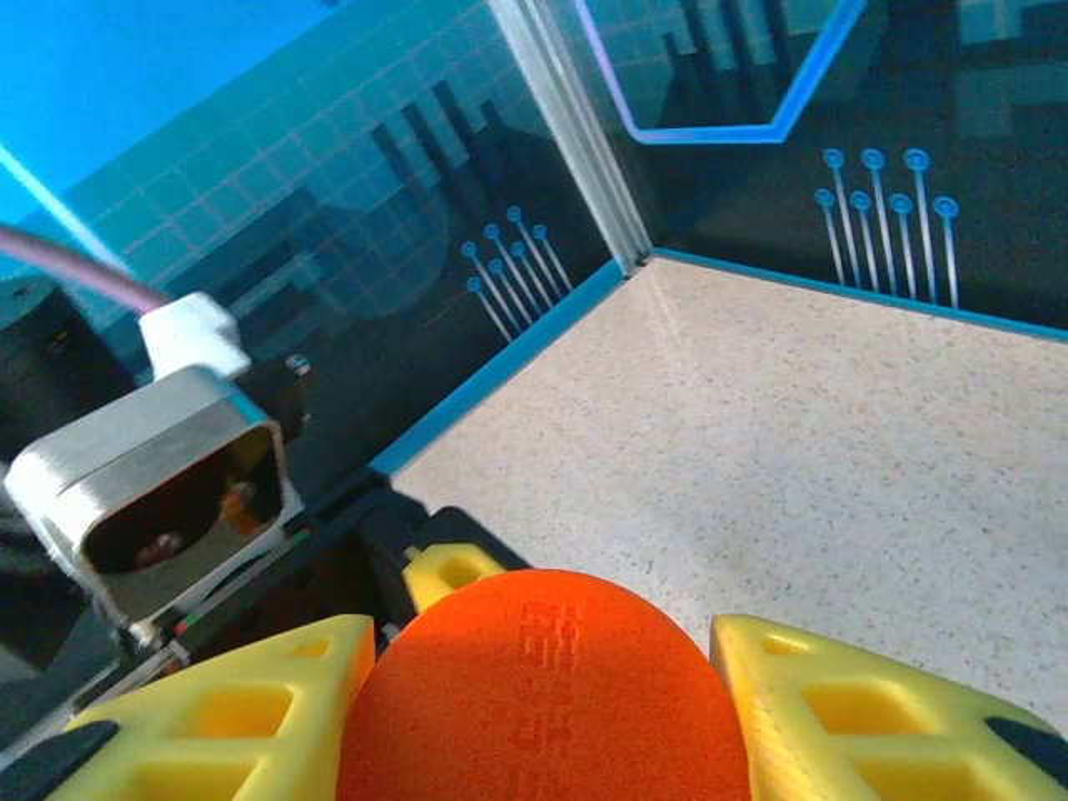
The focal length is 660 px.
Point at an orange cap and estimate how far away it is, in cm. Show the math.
Pixel: (539, 685)
Opposite edges: (364, 685), (723, 685)
Size in pixels = 723 - 364 = 359 px
Actual size ≈ 4.2 cm
Distance = focal length × actual size / size in pixels = 660 × 4.2 / 359 = 7.7 cm
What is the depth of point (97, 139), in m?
0.58
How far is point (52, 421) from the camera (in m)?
0.19
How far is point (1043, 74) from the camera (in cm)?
39.0
